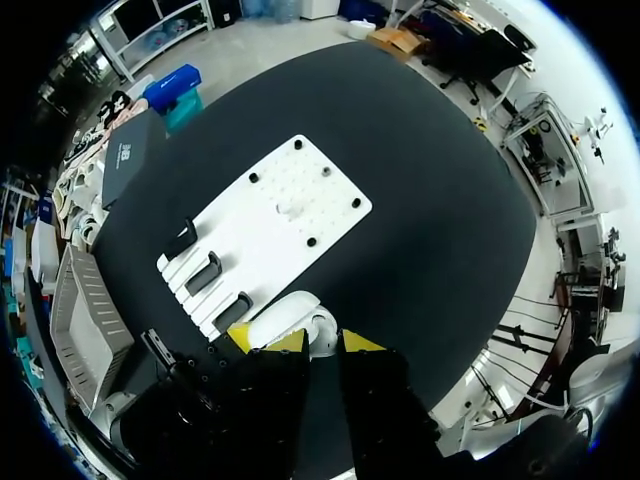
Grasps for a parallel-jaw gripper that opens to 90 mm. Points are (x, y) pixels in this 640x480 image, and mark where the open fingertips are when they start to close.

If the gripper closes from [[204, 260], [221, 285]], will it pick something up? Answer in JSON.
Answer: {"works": true}

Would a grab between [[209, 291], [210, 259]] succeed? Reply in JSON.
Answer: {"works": false, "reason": "finger_hits_object"}

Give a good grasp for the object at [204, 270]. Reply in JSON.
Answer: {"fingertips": [[200, 263], [219, 287]]}

